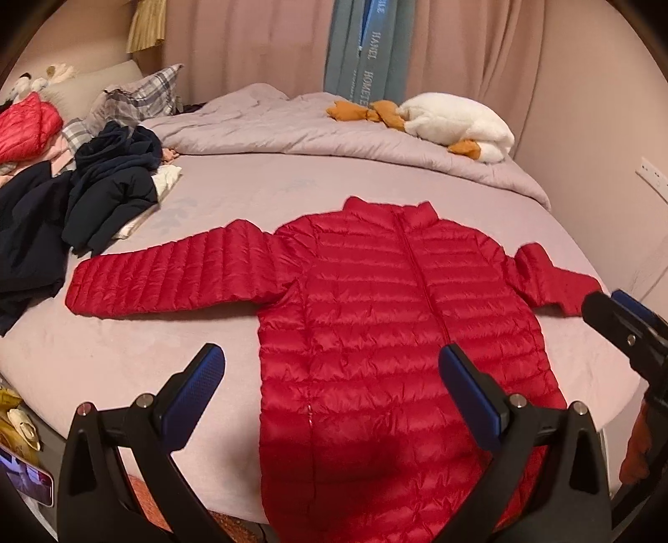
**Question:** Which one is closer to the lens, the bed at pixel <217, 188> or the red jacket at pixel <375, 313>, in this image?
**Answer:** the red jacket

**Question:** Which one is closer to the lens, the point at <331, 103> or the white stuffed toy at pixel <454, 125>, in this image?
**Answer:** the white stuffed toy at pixel <454, 125>

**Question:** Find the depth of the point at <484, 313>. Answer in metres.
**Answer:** 0.313 metres

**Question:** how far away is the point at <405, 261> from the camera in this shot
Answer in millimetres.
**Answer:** 384 millimetres

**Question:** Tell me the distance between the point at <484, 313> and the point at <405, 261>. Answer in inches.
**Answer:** 5.7 inches

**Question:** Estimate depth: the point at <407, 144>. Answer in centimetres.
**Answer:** 72.5 centimetres

